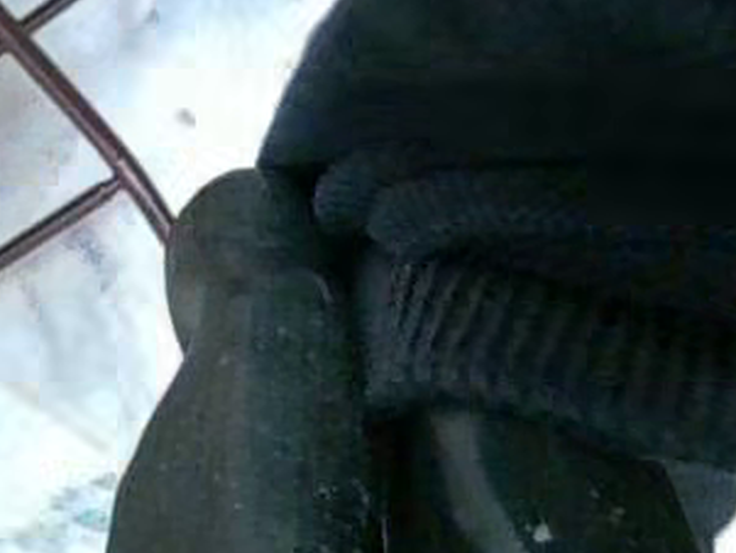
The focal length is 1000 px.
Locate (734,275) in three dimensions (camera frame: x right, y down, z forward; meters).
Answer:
(0.022, 0.000, 0.063)

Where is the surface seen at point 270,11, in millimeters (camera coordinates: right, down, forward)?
(-100, -268, 981)

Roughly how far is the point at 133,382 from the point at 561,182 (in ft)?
2.90

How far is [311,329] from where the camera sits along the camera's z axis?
2.64 inches

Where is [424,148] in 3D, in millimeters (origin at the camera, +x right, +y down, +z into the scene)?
(4, -10, 75)

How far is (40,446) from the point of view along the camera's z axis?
933 mm

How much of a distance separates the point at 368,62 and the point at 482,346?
0.084 feet

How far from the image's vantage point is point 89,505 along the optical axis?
891 millimetres

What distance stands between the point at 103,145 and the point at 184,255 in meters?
0.74

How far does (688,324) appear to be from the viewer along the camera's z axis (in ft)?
0.21

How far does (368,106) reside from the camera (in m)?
0.08

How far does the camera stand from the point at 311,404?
0.202 ft

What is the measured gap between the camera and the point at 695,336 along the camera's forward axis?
0.209 feet

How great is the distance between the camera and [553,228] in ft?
0.21

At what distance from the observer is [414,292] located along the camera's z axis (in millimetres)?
68
